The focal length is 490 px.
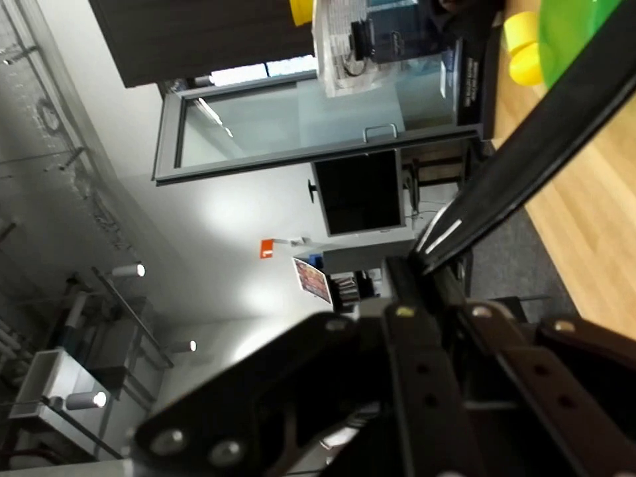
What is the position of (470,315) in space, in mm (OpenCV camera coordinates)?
(39, 20, 124)

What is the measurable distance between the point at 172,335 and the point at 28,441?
2104 mm

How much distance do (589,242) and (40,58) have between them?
3.913 meters

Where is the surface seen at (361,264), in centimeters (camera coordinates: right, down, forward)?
(46.9, 28.2, 523.8)

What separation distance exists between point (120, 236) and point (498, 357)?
4897 millimetres

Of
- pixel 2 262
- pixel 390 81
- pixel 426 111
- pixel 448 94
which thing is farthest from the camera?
pixel 2 262

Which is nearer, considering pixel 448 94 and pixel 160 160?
pixel 448 94

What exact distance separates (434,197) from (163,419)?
536.7 centimetres

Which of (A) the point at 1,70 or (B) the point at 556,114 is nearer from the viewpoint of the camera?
(B) the point at 556,114

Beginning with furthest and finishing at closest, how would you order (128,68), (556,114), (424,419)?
1. (128,68)
2. (556,114)
3. (424,419)

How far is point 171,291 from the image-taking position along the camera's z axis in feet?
17.669

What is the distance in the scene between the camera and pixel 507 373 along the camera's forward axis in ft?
0.311

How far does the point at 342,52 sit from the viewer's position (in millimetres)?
894

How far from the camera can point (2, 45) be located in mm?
3361

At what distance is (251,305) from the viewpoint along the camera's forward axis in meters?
5.686

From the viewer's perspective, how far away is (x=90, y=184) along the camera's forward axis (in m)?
4.218

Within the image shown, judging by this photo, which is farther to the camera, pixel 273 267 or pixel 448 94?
pixel 273 267

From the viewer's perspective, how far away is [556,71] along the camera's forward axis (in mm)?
449

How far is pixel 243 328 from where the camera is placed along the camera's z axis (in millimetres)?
5866

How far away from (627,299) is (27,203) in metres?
4.647

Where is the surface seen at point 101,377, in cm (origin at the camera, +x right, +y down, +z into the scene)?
(-209.6, 135.0, 475.7)

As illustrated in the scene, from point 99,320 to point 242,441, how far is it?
5529 mm

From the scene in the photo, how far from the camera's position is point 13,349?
4078 millimetres
